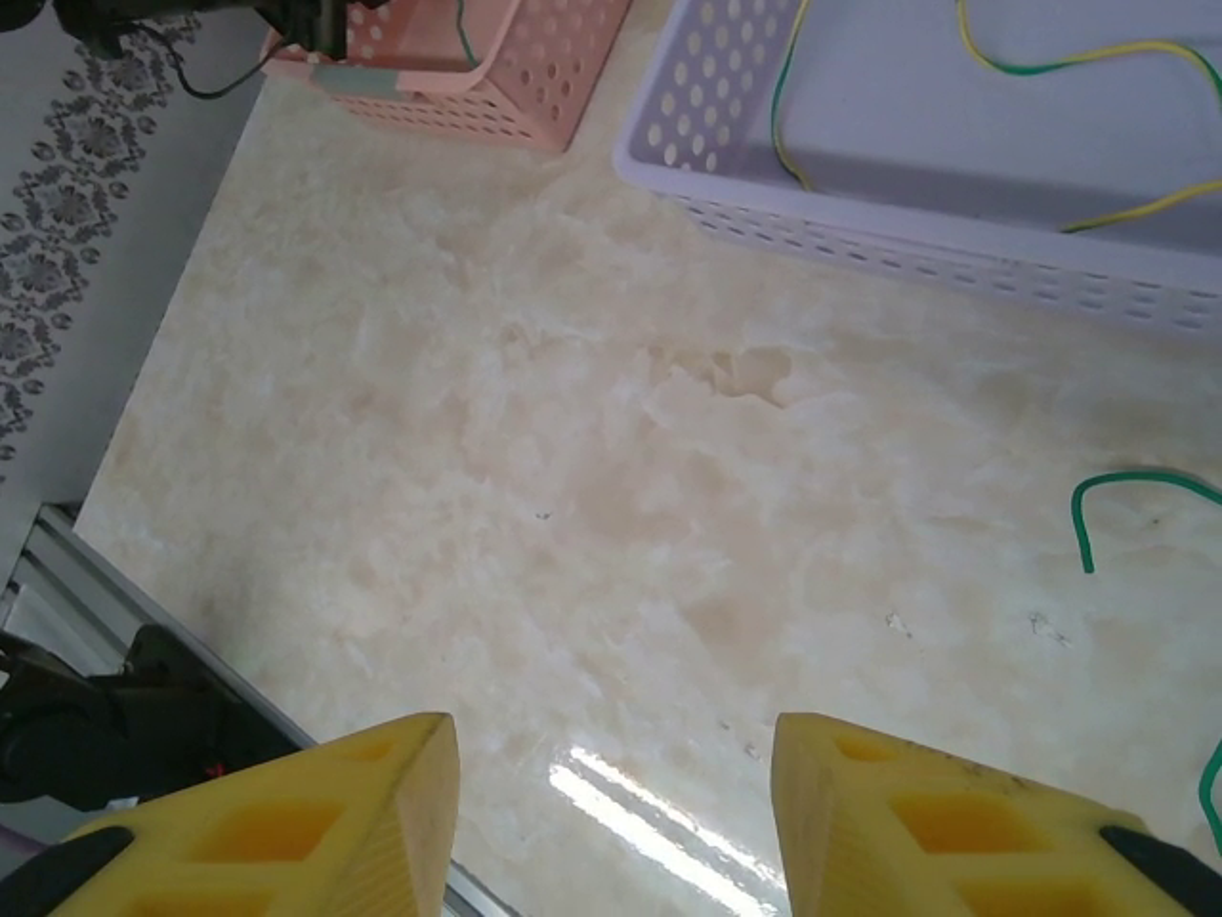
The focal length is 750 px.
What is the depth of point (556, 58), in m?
0.401
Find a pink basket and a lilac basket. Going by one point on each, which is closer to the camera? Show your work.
Pink basket: at (405, 77), depth ≈ 39.5 cm
Lilac basket: at (951, 191), depth ≈ 32.3 cm
Comparison: 32.3 < 39.5
Answer: lilac basket
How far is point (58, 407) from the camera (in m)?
0.638
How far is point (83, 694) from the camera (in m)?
0.388
